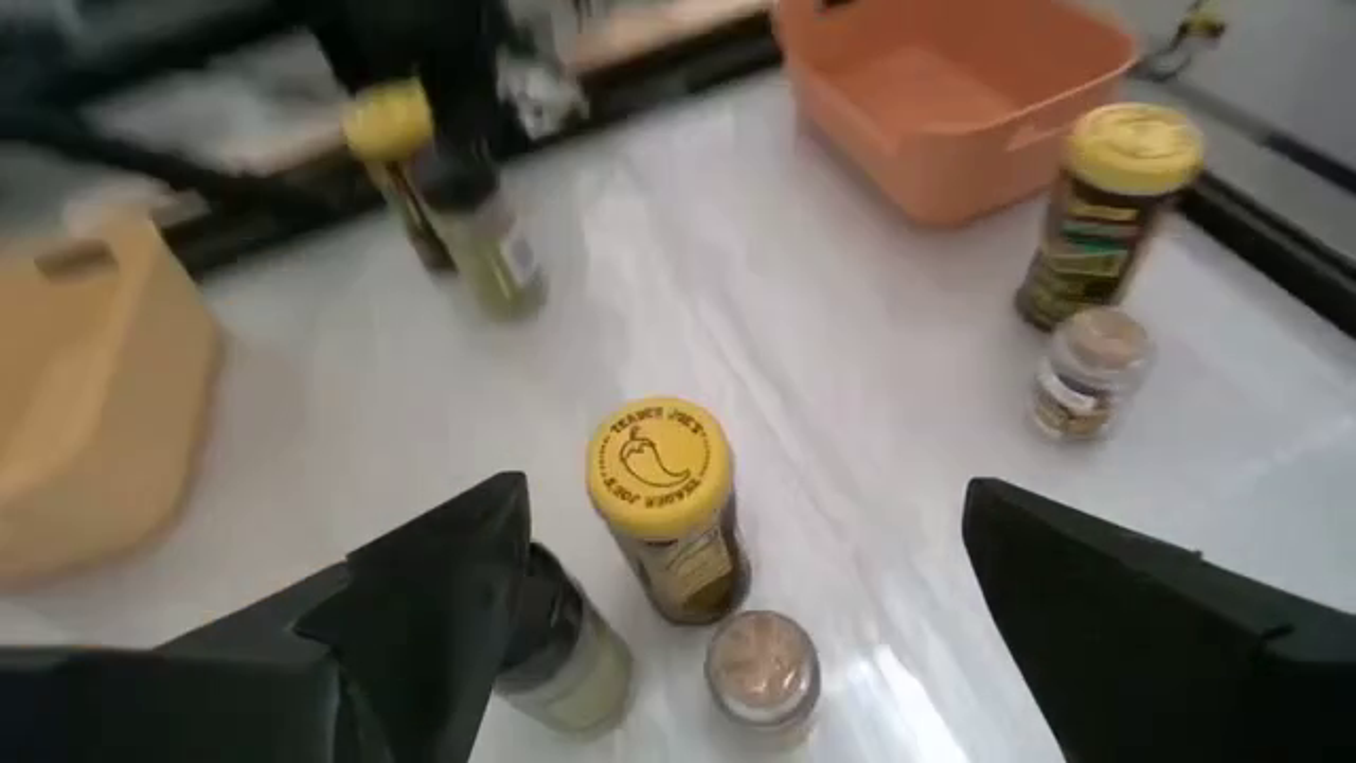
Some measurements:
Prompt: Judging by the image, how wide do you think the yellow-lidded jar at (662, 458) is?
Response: Approx. 42 mm

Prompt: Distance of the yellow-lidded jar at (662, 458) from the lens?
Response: Approx. 223 mm

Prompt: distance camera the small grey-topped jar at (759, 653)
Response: Approx. 228 mm

